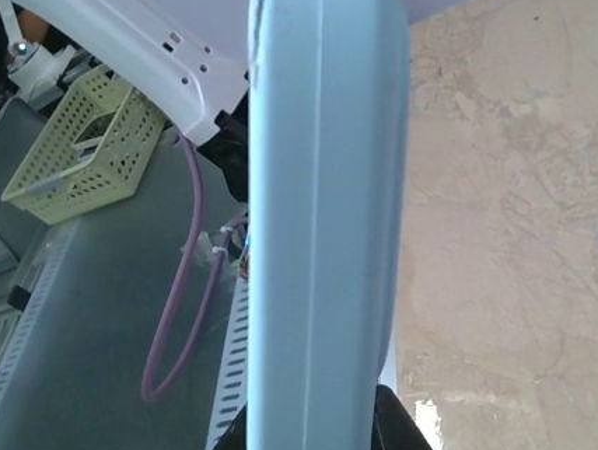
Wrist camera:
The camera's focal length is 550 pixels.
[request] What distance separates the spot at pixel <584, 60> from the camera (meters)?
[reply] 0.471m
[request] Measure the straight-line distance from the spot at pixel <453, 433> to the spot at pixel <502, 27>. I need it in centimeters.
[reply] 42.0cm
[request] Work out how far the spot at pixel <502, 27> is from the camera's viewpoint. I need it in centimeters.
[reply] 56.3cm
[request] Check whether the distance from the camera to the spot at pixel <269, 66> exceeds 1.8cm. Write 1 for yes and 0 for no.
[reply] 1
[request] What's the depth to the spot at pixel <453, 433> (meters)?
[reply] 0.343m
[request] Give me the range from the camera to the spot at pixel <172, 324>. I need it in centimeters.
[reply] 56.7cm
